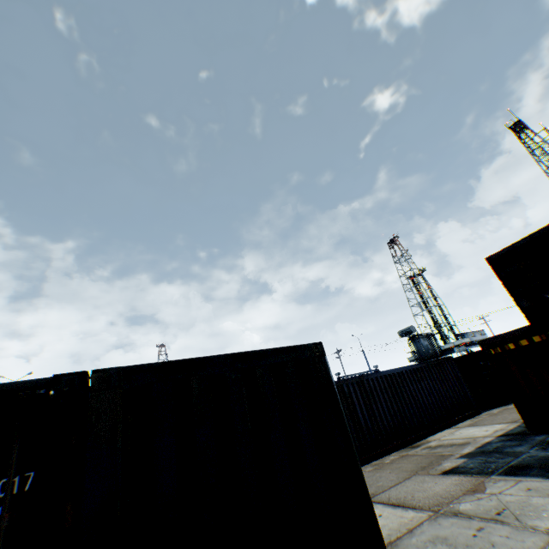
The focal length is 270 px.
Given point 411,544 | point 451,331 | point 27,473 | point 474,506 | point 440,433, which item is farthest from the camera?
point 451,331

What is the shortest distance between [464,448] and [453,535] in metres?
5.87

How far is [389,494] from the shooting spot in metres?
6.73

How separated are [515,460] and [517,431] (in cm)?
346

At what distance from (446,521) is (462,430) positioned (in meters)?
8.66

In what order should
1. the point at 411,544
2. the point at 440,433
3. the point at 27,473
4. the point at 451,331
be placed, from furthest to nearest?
1. the point at 451,331
2. the point at 440,433
3. the point at 411,544
4. the point at 27,473

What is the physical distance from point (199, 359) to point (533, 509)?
605 centimetres

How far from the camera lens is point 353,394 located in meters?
11.5

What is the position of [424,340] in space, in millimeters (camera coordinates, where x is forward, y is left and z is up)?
(29266, -15959, -6996)

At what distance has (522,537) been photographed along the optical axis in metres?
3.90

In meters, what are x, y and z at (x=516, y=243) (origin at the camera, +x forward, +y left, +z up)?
(10.59, -9.35, 1.21)

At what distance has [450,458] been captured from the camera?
325 inches

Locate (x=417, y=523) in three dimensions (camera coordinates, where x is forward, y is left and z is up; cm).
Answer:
(503, -262, -456)

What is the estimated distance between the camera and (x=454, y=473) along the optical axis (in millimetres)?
7023

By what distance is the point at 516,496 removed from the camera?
507 centimetres

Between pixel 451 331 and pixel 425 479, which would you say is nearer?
pixel 425 479

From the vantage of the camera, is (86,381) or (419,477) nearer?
(86,381)

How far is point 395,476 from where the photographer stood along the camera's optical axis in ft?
26.2

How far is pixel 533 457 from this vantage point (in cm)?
667

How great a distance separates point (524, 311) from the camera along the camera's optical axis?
10.3 meters

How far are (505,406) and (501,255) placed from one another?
30.0ft

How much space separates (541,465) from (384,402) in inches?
243
